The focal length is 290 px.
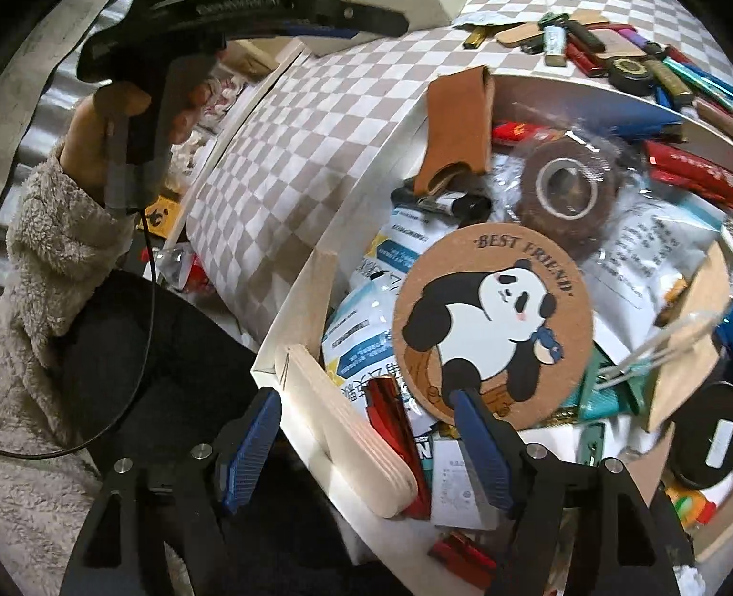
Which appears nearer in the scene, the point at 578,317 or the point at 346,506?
the point at 578,317

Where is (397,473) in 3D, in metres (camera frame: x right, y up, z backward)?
(0.014, -0.081, -0.119)

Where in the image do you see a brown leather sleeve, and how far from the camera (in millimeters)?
[458,130], 155 millimeters

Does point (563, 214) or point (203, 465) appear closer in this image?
point (203, 465)

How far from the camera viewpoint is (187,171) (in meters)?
0.58

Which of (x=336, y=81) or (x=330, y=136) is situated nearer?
(x=330, y=136)

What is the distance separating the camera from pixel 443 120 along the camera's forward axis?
163mm

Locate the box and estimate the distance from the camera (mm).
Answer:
(291, 340), 205 mm

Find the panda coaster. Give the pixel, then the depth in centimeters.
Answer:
(491, 330), 11.9 centimeters

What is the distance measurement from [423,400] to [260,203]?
1.028 feet

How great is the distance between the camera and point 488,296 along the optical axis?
4.82 inches

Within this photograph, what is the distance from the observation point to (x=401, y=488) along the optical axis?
0.374ft

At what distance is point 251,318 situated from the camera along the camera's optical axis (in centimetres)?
28.5

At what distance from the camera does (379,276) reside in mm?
184

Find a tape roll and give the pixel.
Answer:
(562, 187)

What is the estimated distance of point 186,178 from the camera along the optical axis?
0.59 m

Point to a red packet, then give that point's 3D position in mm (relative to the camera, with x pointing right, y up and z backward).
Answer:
[391,416], at (12, -59, -139)

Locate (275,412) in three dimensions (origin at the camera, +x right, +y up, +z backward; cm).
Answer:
(-3.6, -4.5, -10.7)

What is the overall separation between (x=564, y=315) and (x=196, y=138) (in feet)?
2.61

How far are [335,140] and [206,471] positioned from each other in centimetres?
32.8

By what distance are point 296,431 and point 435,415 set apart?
8.7cm

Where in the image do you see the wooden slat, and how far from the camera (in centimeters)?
(348, 426), 14.1 centimeters

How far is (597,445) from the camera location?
86 millimetres
